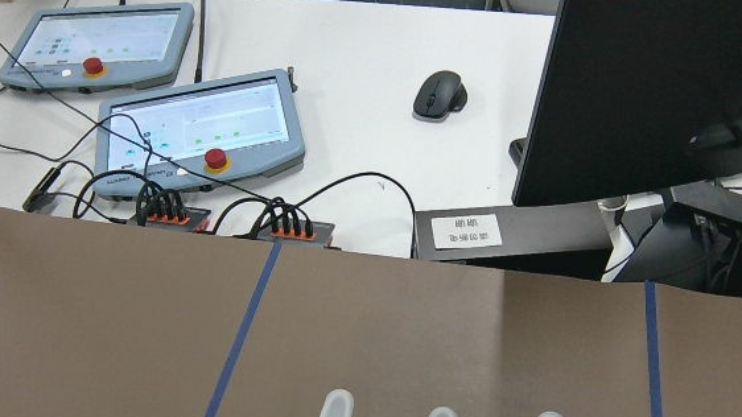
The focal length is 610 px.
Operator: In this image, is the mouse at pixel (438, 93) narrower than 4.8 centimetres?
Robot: no
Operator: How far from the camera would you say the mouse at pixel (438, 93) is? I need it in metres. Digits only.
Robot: 0.958
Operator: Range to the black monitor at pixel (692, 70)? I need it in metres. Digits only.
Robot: 0.540
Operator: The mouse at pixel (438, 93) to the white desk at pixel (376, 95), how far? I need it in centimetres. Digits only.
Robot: 11.1
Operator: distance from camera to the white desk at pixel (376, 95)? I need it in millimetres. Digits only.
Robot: 1006
